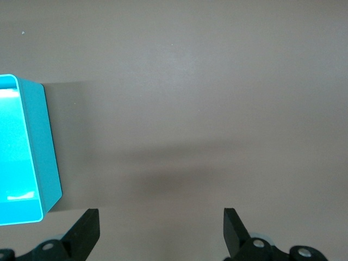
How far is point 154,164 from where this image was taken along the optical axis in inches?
21.87

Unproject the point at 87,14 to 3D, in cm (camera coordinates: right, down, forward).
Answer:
(-20.9, -28.2, 49.7)

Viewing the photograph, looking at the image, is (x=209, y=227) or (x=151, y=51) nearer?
(x=151, y=51)

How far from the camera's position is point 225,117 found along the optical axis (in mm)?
539

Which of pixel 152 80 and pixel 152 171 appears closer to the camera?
pixel 152 80

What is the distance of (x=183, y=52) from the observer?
0.514 m

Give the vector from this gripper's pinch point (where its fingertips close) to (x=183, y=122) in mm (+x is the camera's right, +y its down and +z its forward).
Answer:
(30, -90, 375)

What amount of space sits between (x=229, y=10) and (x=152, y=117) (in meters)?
0.319

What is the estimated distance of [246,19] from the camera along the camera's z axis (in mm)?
504

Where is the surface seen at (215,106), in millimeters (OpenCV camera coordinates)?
(100, -66, 535)

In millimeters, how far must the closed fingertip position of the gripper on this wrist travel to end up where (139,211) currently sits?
447

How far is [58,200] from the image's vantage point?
0.535m

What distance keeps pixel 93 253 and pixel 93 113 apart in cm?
39.8

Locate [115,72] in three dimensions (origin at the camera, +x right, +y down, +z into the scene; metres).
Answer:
(-0.148, -0.149, 0.518)

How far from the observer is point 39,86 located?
0.498m

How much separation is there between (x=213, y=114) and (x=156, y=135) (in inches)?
6.18

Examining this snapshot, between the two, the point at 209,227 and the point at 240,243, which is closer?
the point at 240,243

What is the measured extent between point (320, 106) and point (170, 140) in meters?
0.397

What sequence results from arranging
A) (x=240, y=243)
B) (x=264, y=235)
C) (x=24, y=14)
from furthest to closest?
(x=264, y=235), (x=24, y=14), (x=240, y=243)

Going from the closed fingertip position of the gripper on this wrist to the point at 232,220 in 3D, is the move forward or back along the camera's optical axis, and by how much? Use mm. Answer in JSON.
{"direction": "back", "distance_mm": 35}

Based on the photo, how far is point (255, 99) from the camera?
21.00 inches

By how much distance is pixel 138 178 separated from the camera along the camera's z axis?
56.1 centimetres

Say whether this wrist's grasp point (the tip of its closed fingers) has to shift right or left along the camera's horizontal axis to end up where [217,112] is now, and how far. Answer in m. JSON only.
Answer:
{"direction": "right", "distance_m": 0.116}

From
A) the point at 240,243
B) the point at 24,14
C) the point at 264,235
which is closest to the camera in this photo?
the point at 240,243

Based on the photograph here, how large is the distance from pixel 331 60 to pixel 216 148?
362mm

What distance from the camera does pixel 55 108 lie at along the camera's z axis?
1.737 ft

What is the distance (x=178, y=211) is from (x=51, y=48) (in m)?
0.526
